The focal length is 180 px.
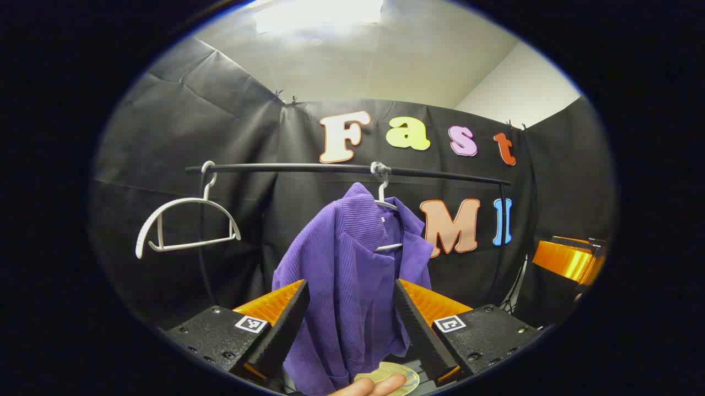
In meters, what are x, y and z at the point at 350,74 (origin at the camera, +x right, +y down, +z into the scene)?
(-0.025, -1.758, 1.599)

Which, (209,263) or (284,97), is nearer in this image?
(209,263)

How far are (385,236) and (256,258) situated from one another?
25.92 inches

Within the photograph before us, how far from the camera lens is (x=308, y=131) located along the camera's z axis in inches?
32.35

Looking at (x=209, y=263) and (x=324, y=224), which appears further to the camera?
(x=209, y=263)

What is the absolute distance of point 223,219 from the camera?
0.485 m

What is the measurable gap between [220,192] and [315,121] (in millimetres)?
634

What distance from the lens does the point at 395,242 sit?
0.334 meters

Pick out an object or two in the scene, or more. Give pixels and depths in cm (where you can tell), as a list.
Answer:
- empty white hanger (184, 223)
- black rail (308, 168): 30.5 cm
- purple ribbed shirt (352, 258): 20.2 cm

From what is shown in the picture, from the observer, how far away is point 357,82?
1.746 m

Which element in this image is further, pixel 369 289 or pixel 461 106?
pixel 461 106

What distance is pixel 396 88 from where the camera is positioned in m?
1.810

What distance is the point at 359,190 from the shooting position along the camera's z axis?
0.269 meters

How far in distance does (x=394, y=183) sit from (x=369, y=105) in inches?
21.77

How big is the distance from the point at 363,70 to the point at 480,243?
7.347ft

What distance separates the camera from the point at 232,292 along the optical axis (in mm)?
473

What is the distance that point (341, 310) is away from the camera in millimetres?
182

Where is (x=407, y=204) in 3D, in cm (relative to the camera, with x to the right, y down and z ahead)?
(22.8, 1.0, 69.4)
